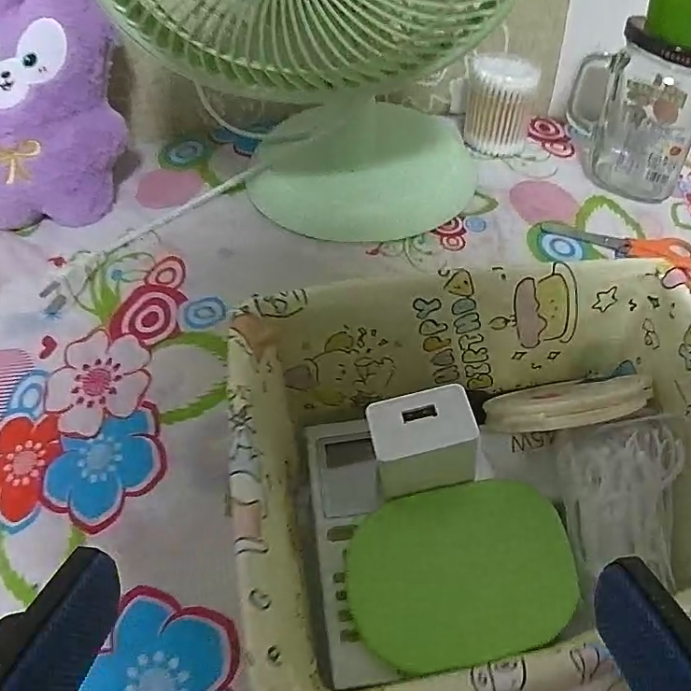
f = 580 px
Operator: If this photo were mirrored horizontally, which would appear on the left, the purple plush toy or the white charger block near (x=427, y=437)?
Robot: the white charger block
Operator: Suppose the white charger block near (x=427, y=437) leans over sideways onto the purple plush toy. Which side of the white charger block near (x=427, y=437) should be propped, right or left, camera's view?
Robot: left
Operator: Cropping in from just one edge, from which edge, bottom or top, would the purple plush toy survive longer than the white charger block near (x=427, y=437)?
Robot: bottom
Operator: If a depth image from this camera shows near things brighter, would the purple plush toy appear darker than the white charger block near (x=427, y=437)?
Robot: yes
